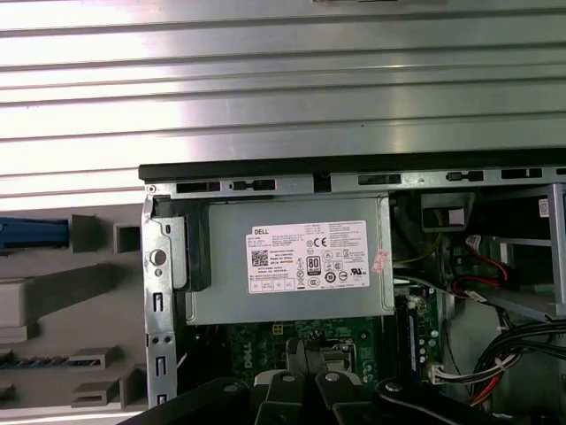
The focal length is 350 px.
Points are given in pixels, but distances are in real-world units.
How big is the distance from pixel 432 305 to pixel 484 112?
223 mm

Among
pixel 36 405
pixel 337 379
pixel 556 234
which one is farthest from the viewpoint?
pixel 36 405

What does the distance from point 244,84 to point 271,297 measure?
0.845 ft

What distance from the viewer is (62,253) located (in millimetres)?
366

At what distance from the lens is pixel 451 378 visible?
33.3cm

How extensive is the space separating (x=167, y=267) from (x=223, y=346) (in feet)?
0.562

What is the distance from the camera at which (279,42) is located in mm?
386

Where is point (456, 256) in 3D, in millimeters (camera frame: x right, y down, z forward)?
(183, 42, 366)

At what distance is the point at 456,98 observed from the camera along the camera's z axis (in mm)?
390

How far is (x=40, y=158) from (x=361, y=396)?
1.366ft

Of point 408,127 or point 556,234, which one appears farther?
point 408,127

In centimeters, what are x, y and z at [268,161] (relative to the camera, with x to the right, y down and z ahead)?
(-0.9, -3.3, 21.3)

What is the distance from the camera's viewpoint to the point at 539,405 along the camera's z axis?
37.6 cm

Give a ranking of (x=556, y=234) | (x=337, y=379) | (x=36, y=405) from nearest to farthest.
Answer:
(x=337, y=379), (x=556, y=234), (x=36, y=405)

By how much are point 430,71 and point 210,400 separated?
409 millimetres

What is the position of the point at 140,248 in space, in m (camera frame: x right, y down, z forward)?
(-0.149, 0.033, 0.363)

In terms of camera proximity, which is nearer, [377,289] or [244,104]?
[377,289]

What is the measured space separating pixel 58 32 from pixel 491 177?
448 millimetres

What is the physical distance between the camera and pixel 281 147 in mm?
384

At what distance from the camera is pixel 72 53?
1.249 feet

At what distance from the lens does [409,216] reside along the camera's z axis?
375 mm

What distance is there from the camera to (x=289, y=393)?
3.88 inches

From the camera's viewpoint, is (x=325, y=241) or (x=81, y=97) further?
(x=81, y=97)
